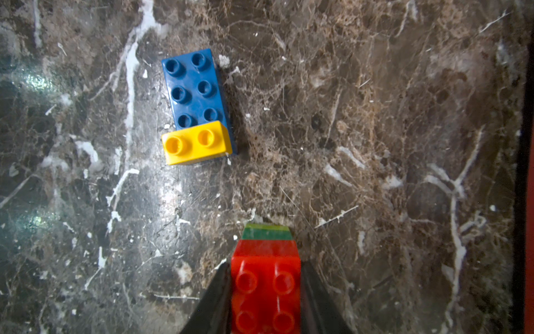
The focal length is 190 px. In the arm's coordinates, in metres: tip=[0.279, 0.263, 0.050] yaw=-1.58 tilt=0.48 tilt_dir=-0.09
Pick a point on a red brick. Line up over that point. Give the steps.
Red brick: pixel (266, 289)
Spot straight below the gripper: (267, 272)
Offset right in the image ≈ -0.001 m
Offset up in the image ≈ -0.001 m
Image right, in the arm's axes = (cos(yaw), sin(yaw)) = (cos(-1.58), sin(-1.58)) = (-0.009, -1.000)
Image up, in the arm's axes = (-sin(yaw), cos(yaw)) = (1.000, -0.009)
Move = offset right × image right + offset up × image up = -0.001 × (-0.009, -1.000) + (-0.001) × (1.000, -0.009) = (-0.001, 0.001) m
New position = tip + move = (0.279, 0.263) + (-0.001, 0.001) = (0.278, 0.264) m
Length of the move = √((-0.001)² + 0.001²) = 0.001 m
Lined up before the move (within 0.02 m)? 0.001 < 0.02, so yes
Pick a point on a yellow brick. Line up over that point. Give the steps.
Yellow brick: pixel (196, 143)
Spot straight below the gripper: (267, 272)
Offset right in the image ≈ -0.038 m
Offset up in the image ≈ 0.061 m
Image right, in the arm's axes = (cos(yaw), sin(yaw)) = (cos(-1.58), sin(-1.58)) = (-0.009, -1.000)
Image up, in the arm's axes = (-sin(yaw), cos(yaw)) = (1.000, -0.009)
Move = offset right × image right + offset up × image up = -0.038 × (-0.009, -1.000) + 0.061 × (1.000, -0.009) = (0.061, 0.037) m
New position = tip + move = (0.279, 0.263) + (0.061, 0.037) = (0.340, 0.300) m
Length of the move = √(0.061² + 0.037²) = 0.071 m
Lined up before the move (within 0.02 m)? 0.071 ≥ 0.02, so no
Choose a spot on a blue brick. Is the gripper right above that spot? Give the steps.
Blue brick: pixel (193, 86)
Spot straight below the gripper: (267, 272)
Offset right in the image ≈ -0.047 m
Offset up in the image ≈ 0.097 m
Image right, in the arm's axes = (cos(yaw), sin(yaw)) = (cos(-1.58), sin(-1.58)) = (-0.009, -1.000)
Image up, in the arm's axes = (-sin(yaw), cos(yaw)) = (1.000, -0.009)
Move = offset right × image right + offset up × image up = -0.047 × (-0.009, -1.000) + 0.097 × (1.000, -0.009) = (0.097, 0.046) m
New position = tip + move = (0.279, 0.263) + (0.097, 0.046) = (0.376, 0.309) m
Length of the move = √(0.097² + 0.046²) = 0.107 m
Lined up (within 0.02 m)? 0.107 ≥ 0.02, so no
